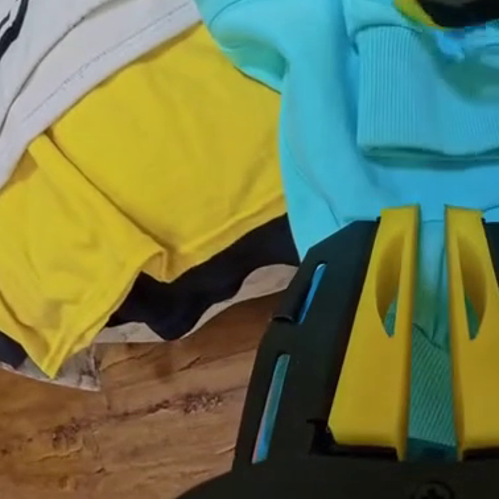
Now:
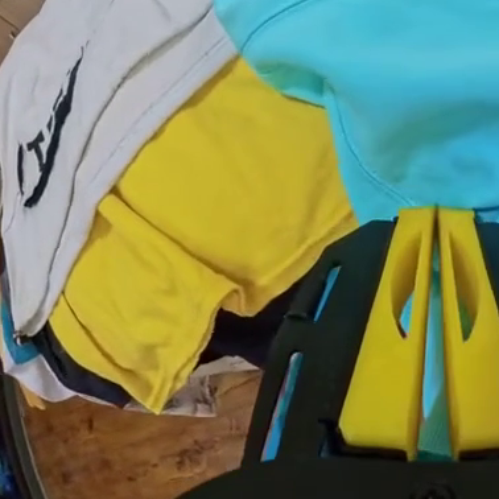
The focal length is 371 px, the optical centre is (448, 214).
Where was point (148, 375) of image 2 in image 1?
[47, 335]
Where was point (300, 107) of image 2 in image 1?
[255, 86]
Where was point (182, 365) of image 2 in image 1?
[88, 326]
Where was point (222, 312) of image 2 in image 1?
[142, 275]
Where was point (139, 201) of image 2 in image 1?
[73, 147]
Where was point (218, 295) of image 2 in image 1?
[142, 256]
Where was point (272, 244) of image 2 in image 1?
[203, 213]
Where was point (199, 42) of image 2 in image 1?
[165, 0]
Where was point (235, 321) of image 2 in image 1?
[151, 286]
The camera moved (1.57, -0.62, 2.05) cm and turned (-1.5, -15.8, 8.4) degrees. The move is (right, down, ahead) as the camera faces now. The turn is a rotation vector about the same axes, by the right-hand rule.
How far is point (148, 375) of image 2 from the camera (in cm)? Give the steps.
Match in image 1: (47, 335)
Lens distortion: too large to triangulate
Depth ≈ 24.4 cm
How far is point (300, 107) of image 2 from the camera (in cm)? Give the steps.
Match in image 1: (255, 86)
Lens distortion: too large to triangulate
Depth ≈ 19.1 cm
